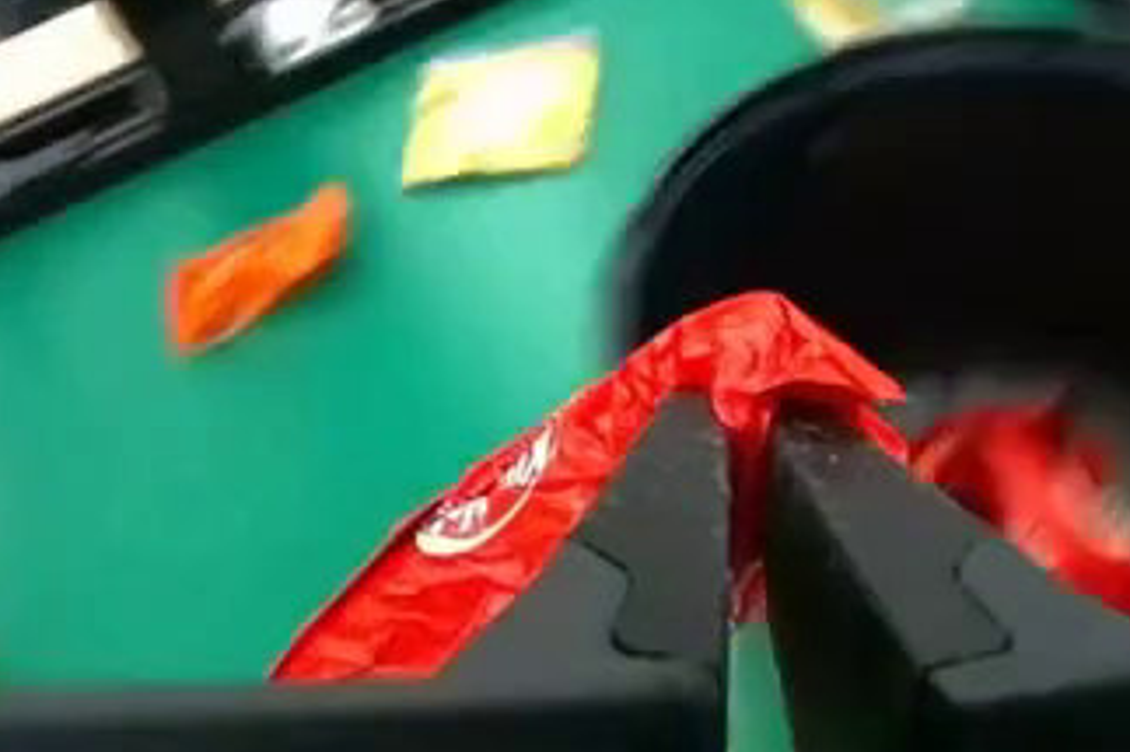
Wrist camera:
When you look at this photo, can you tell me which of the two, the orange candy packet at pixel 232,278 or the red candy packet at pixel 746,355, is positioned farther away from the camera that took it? The orange candy packet
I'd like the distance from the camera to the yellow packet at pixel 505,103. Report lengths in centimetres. Approximately 51.7 cm
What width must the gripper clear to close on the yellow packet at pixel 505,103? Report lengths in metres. Approximately 0.083 m
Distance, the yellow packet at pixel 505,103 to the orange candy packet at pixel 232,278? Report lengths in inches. Approximately 5.6 in
